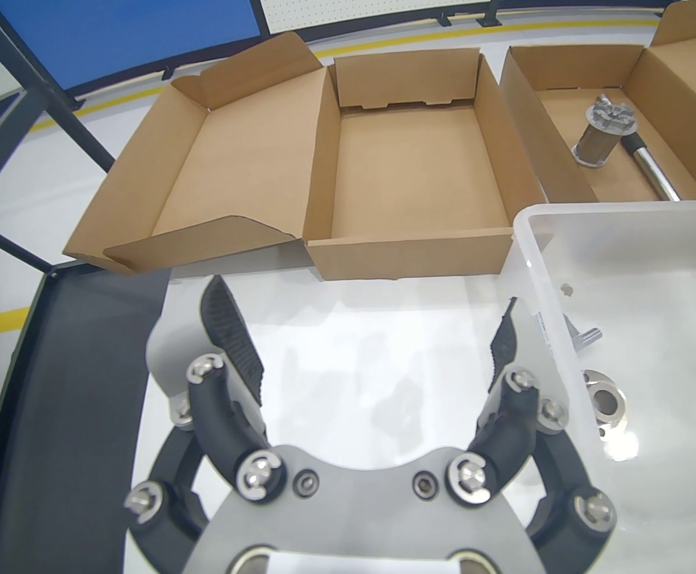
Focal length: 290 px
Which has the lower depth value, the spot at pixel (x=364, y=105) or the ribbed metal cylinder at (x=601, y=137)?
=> Going with the ribbed metal cylinder at (x=601, y=137).
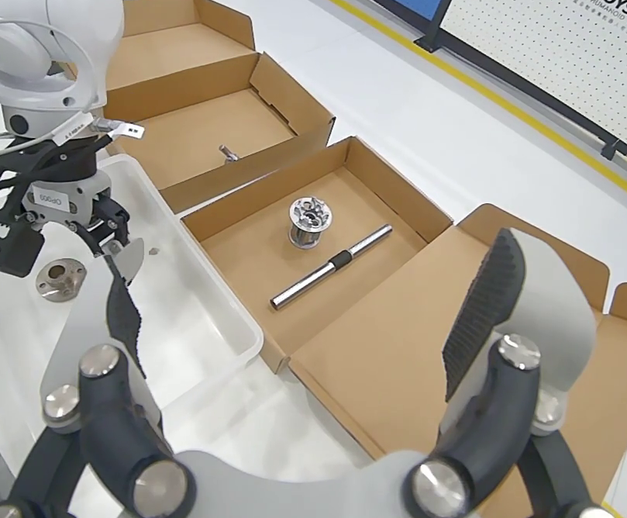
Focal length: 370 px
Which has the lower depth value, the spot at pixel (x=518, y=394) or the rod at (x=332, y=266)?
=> Going with the spot at pixel (x=518, y=394).
